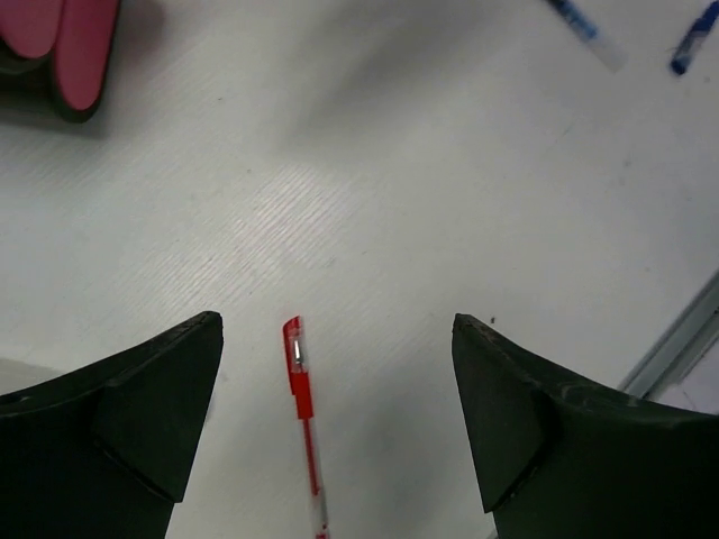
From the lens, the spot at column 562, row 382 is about 8.6 centimeters away.
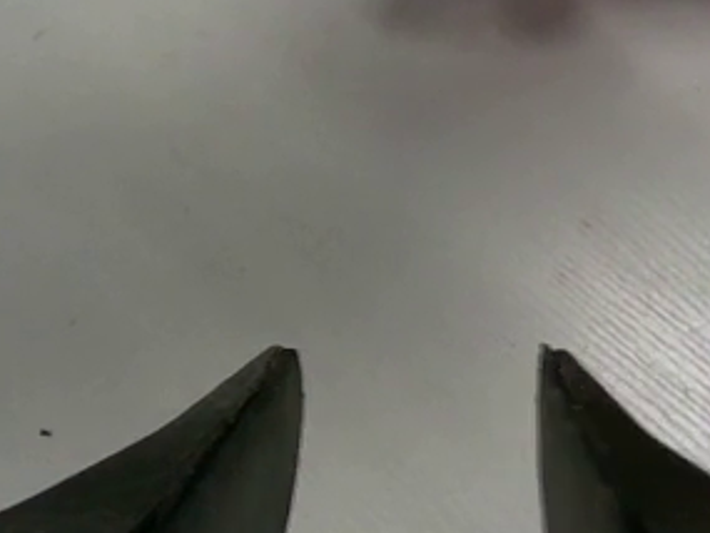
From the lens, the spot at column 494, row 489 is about 32.9 centimeters away.
